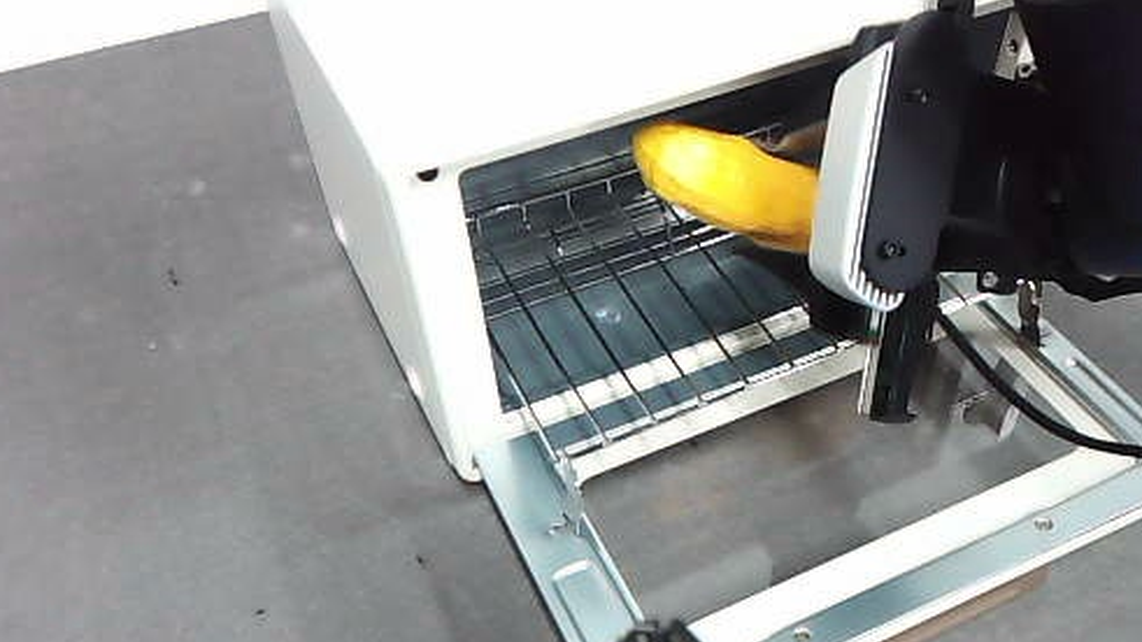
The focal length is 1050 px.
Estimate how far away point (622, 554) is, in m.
0.494
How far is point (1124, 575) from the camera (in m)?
0.481
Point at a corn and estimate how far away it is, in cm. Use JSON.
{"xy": [726, 175], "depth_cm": 37.1}
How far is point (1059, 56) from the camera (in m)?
0.280
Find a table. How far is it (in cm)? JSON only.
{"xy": [175, 466], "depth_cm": 52.6}
